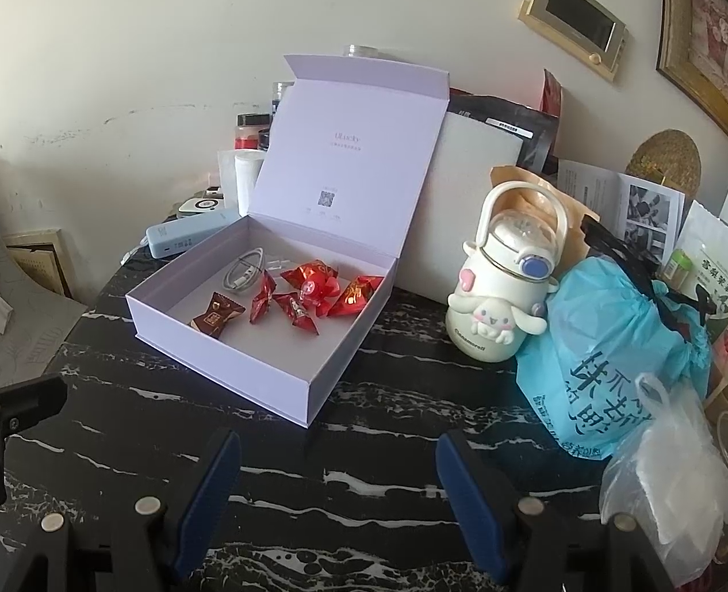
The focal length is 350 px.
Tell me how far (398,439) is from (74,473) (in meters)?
0.297

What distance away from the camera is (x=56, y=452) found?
0.206 m

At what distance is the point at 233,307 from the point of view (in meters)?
0.375

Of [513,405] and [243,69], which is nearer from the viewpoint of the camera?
[513,405]

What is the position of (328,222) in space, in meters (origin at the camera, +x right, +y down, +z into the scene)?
(-0.044, -0.094, 0.447)

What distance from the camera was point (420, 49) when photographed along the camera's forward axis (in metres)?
0.522

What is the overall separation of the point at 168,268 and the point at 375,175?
273 mm

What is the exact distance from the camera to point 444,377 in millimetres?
363

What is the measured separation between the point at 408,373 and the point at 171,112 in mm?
664

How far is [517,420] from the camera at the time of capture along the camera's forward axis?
329 mm

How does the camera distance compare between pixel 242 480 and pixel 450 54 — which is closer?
pixel 242 480

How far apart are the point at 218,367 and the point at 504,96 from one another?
25.95 inches

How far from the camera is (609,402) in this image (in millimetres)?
238

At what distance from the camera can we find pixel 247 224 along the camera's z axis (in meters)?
0.479

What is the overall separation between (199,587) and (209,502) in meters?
0.185

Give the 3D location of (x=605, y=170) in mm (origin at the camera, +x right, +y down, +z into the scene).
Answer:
(405, -223, 464)

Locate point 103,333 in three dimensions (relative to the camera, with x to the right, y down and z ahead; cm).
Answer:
(-30.4, 3.5, 33.0)

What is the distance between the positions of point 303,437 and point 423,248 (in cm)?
27.2

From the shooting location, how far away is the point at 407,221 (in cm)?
42.4

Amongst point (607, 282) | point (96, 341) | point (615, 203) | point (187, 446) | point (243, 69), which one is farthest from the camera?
point (243, 69)

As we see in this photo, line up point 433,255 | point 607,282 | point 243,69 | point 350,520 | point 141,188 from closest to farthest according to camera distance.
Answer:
point 350,520, point 607,282, point 433,255, point 243,69, point 141,188

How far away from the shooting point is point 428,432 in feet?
0.998

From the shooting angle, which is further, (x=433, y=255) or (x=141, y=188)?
(x=141, y=188)
